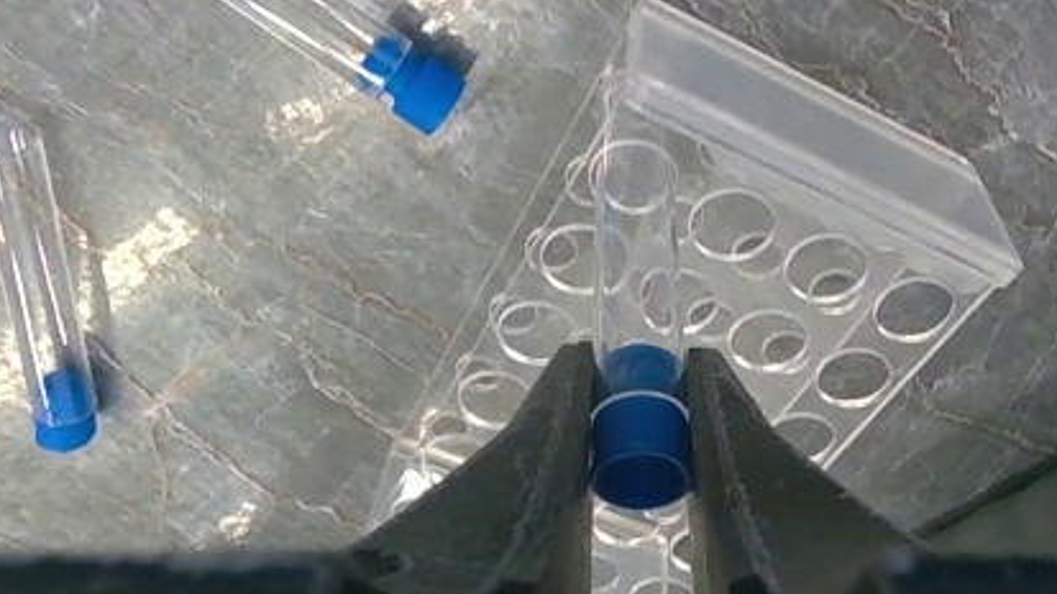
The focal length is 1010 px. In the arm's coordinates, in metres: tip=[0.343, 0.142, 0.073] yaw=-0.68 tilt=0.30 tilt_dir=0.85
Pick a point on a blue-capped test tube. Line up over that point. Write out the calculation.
Blue-capped test tube: at (3, 142)
Where the gripper would land: (642, 367)
Offset right in the image ~ -0.125 m
Offset up in the image ~ 0.007 m
Image right, in the arm's axes = (cos(yaw), sin(yaw)) = (cos(-0.68), sin(-0.68)) = (0.778, -0.629)
Image up, in the arm's axes = (-sin(yaw), cos(yaw)) = (0.629, 0.778)
Move = offset right * image right + offset up * image up = -0.125 * (0.778, -0.629) + 0.007 * (0.629, 0.778) = (-0.093, 0.084) m
Target = tip + move = (0.343, 0.142) + (-0.093, 0.084) = (0.250, 0.226) m
Distance to move = sqrt((-0.093)**2 + 0.084**2) = 0.125 m
Lined up to begin with (within 0.02 m)? 0.125 >= 0.02, so no
